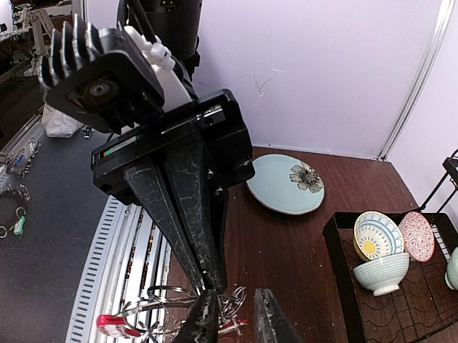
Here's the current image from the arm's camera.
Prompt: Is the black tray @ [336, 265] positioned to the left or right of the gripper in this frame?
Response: right

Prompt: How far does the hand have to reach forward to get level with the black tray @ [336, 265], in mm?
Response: 233

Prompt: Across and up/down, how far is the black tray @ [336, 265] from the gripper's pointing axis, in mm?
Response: 193 to the right; 236 down

